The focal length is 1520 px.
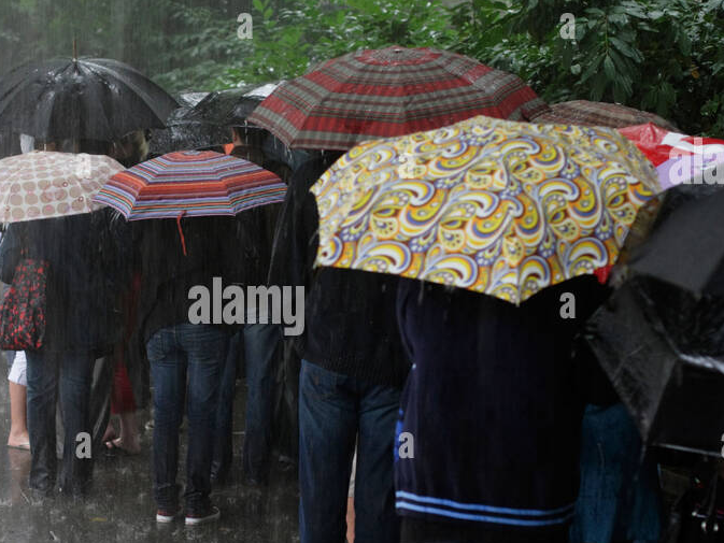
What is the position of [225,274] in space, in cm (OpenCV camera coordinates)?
(-69, 2, 770)

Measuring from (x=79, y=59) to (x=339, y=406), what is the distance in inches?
183

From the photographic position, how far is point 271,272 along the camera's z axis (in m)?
5.85

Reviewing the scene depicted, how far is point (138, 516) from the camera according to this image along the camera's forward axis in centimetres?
798

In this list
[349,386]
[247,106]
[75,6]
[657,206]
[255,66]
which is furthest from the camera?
[75,6]

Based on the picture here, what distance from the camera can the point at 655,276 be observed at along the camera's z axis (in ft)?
11.7

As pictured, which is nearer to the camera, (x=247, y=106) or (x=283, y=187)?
(x=283, y=187)

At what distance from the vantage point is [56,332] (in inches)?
319

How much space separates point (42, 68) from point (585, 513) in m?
5.74

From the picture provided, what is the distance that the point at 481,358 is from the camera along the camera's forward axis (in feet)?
13.4

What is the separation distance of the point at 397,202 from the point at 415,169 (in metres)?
0.13

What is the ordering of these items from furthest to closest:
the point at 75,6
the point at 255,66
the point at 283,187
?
the point at 75,6, the point at 255,66, the point at 283,187

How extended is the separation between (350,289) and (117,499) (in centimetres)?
337

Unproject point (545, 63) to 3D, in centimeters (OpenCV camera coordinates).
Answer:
(111, -126, 941)

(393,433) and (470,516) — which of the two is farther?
(393,433)

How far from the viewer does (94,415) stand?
29.4 feet

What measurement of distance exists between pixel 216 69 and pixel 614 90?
10606mm

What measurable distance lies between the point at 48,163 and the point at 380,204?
431 centimetres

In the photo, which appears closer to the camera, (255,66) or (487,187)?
(487,187)

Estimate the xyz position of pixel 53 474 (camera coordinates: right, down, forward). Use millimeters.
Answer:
(-1746, 1149, 8450)

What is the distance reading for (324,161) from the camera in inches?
238

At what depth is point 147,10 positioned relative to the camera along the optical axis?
19.9m

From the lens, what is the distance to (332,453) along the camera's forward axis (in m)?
5.72
